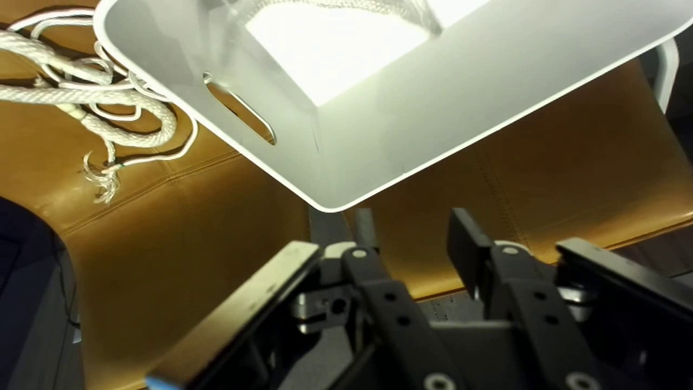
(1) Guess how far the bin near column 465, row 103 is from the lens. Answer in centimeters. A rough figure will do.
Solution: about 42cm
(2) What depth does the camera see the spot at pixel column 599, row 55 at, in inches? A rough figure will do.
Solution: about 15in
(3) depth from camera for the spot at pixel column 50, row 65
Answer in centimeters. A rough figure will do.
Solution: about 43cm
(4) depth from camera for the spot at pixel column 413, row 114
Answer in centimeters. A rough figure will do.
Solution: about 45cm
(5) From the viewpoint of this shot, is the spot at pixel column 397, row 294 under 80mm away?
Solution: no
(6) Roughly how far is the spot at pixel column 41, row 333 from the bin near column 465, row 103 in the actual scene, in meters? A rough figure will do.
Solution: about 2.00m
